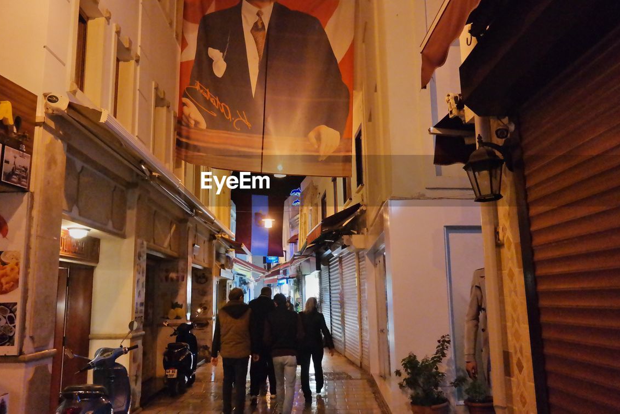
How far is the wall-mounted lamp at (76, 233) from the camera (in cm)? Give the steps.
Edges: (66, 230), (89, 230)
Physical size ≈ 31.9 cm
Size in pixels = 89 - 66 = 23 px
Focal length ≈ 520 px
Distance from the camera = focal length · physical size / size in pixels = 520 · 31.9 / 23 = 721.2 cm
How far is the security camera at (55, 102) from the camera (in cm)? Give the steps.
Edges: (45, 102), (69, 102)
Physical size ≈ 25.5 cm
Size in pixels = 69 - 45 = 24 px
Distance from the camera = focal length · physical size / size in pixels = 520 · 25.5 / 24 = 552.5 cm
